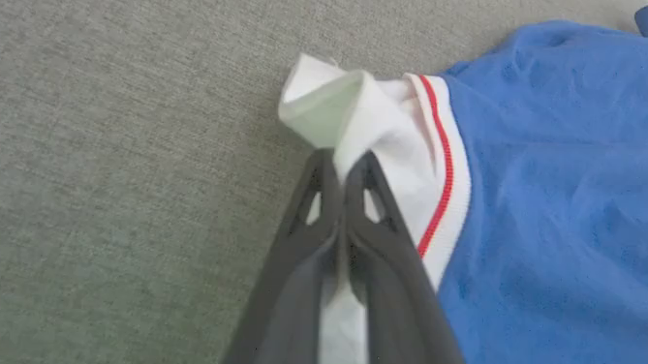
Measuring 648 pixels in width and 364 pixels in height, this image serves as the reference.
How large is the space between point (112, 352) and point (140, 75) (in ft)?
0.26

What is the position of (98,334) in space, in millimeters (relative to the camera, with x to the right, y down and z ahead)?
(-58, 39, 124)

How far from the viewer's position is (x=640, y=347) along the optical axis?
0.21m

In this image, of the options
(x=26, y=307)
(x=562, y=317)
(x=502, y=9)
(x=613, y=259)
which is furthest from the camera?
(x=502, y=9)

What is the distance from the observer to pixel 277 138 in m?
0.16

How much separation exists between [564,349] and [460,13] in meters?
0.16

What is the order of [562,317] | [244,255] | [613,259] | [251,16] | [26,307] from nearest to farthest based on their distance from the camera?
[26,307]
[244,255]
[251,16]
[562,317]
[613,259]

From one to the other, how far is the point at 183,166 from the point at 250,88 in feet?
0.12

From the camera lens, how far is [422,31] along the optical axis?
0.21 metres

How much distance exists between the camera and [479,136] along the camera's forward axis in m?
0.20

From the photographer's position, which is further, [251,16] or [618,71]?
[618,71]

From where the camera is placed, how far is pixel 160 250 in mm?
136

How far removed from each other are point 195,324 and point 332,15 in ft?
0.41

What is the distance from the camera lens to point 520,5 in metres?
0.26

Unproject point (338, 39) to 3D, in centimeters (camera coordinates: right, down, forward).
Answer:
(0.6, -5.8, 18.5)

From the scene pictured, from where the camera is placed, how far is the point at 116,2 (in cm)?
14.8

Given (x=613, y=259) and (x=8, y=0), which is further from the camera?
(x=613, y=259)

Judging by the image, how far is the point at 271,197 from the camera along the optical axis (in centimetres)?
15.5

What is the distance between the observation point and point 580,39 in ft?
0.79

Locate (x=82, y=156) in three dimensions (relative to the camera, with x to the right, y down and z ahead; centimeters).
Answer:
(-6.8, -0.7, 13.2)

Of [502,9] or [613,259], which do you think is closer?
[613,259]

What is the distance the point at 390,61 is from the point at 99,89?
0.11 metres

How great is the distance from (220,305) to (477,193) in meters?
0.10
